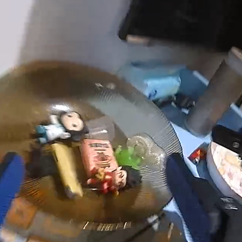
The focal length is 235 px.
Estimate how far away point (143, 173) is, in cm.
30.3
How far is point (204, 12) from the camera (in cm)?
35.9
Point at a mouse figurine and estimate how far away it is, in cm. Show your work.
Position in the image: (66, 125)
Endpoints: (35, 130), (85, 125)
Size in pixels = sqrt((85 - 35)^2 + (130 - 125)^2) = 50 px
True size: about 7.2 cm
Depth = focal length * true size / size in pixels = 235 * 7.2 / 50 = 33.8 cm
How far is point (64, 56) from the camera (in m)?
0.411
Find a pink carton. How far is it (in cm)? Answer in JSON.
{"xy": [99, 157], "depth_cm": 31.1}
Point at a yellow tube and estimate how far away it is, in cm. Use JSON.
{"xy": [66, 171], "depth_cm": 27.9}
